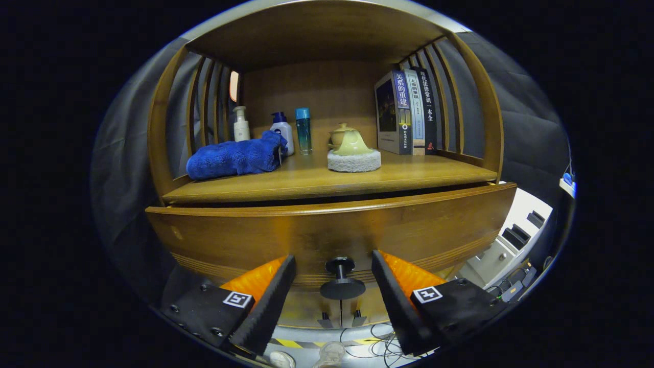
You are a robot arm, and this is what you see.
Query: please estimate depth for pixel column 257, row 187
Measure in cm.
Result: 18.1
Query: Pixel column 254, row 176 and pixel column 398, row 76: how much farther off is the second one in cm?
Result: 4.3
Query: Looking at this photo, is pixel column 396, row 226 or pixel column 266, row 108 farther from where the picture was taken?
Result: pixel column 266, row 108
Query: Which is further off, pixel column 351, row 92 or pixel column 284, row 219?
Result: pixel column 351, row 92
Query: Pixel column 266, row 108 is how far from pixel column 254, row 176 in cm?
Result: 35.6
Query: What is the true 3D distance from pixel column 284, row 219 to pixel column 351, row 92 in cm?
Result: 50.7
